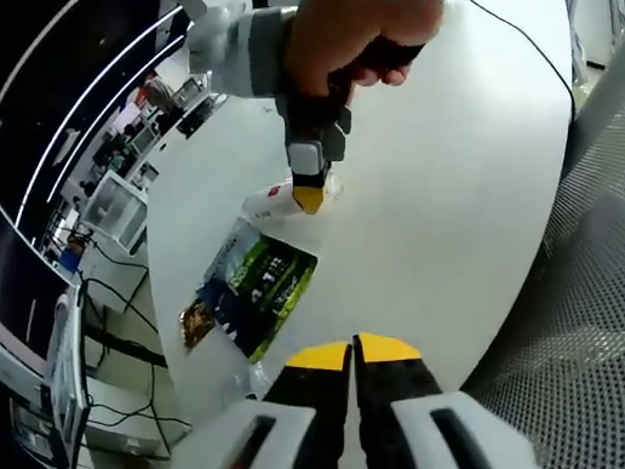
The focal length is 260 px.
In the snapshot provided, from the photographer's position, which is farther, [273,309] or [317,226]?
[317,226]

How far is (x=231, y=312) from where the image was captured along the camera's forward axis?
25.7cm

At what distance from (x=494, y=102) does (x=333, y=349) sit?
0.312 meters

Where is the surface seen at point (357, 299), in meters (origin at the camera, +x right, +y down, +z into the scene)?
(0.034, 0.051, 0.192)

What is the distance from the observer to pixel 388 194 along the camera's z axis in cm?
23.1

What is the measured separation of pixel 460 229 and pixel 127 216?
6.499 feet

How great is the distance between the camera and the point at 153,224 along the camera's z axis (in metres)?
0.591

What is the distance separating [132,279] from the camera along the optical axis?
6.729ft

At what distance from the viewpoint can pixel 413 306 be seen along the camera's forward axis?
16.5 centimetres

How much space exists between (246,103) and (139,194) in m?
1.285

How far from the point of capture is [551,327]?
100 millimetres

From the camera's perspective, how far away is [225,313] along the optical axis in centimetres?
26.1

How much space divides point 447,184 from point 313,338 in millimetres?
175

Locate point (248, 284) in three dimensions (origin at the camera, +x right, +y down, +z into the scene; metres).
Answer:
(-0.068, 0.053, 0.263)

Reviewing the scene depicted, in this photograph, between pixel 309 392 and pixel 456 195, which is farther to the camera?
pixel 456 195

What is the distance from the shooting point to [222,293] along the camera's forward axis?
0.919 ft

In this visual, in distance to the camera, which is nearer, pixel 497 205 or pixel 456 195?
pixel 497 205

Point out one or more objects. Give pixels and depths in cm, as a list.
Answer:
- sachet (253, 292): 25.3 cm
- white bottle (271, 202): 27.2 cm
- table (464, 170): 19.7 cm
